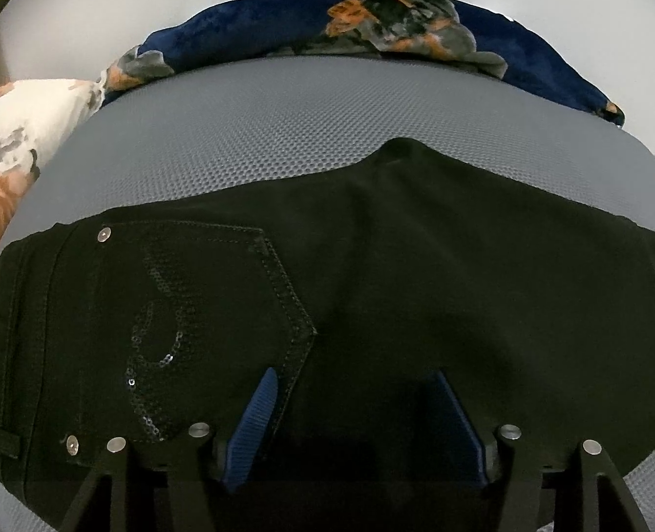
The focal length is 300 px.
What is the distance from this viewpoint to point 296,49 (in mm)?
363

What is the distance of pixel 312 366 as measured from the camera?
123 millimetres

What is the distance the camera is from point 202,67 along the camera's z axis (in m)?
0.37

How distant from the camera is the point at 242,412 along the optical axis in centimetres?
8.4

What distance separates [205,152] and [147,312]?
0.15 metres

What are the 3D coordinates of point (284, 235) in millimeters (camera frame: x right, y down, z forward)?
(-23, -17, 160)

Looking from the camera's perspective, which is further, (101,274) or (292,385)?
(101,274)

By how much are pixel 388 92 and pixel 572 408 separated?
328 millimetres

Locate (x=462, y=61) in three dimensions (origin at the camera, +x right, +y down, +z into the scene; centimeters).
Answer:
(20.1, -33.0, 35.9)

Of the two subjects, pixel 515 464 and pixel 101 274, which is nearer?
pixel 515 464

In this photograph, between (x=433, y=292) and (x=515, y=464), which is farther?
(x=433, y=292)

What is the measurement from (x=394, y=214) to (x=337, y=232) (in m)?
0.04

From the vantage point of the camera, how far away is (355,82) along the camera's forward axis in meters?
0.30

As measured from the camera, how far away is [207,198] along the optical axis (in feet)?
0.58

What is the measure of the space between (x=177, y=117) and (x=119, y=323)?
24.6 cm

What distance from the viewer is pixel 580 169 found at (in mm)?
234

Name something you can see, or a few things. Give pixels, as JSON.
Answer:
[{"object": "grey mesh bed", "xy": [279, 127]}, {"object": "navy floral blanket", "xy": [401, 26]}]

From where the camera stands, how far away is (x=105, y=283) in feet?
0.46
